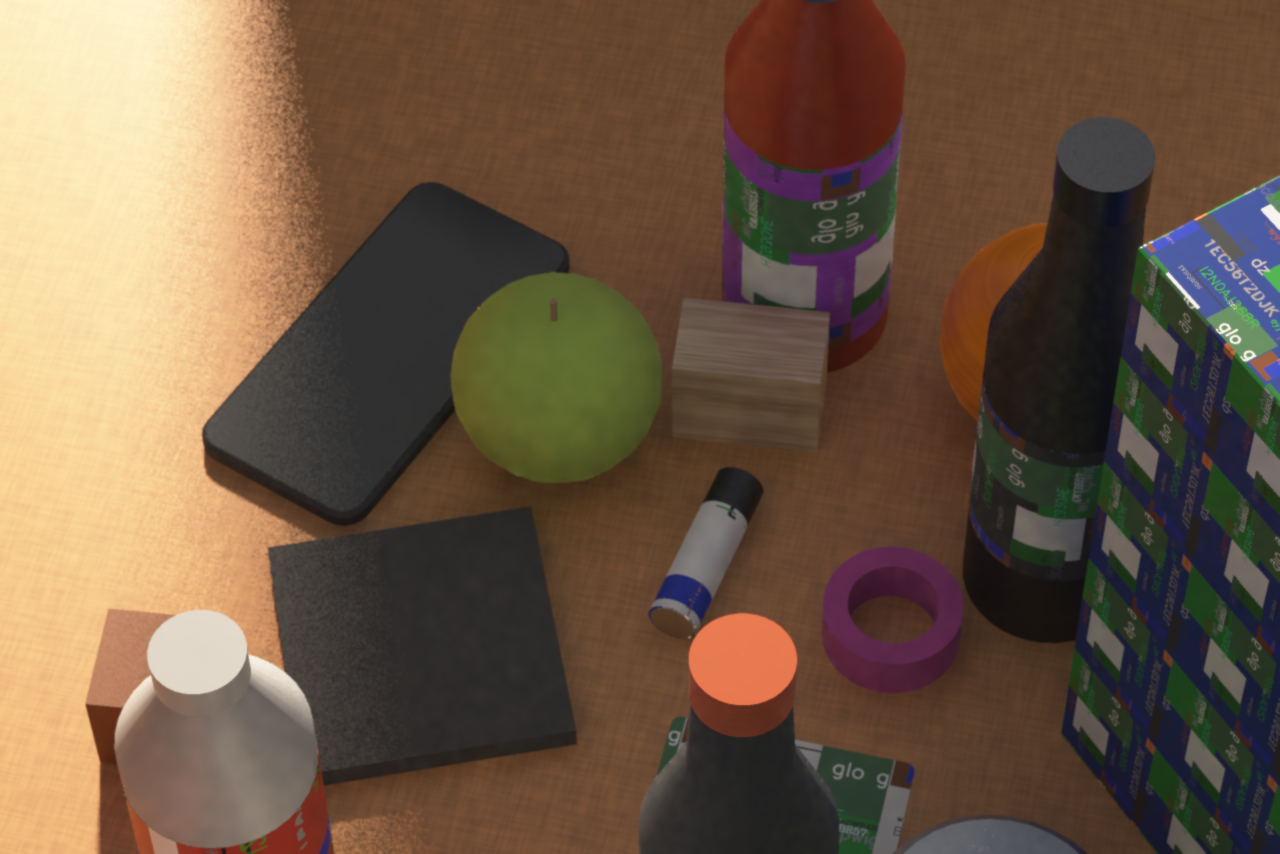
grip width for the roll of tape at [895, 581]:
5 centimetres
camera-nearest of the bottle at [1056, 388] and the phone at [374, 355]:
the bottle
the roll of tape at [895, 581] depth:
130 centimetres
